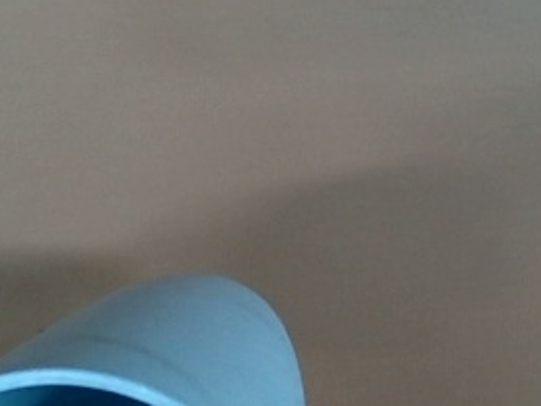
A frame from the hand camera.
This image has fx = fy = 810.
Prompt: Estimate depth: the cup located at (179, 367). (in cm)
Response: 13.6 centimetres

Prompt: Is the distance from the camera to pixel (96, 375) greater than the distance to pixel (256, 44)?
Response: nope

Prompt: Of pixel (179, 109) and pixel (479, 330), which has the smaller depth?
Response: pixel (179, 109)

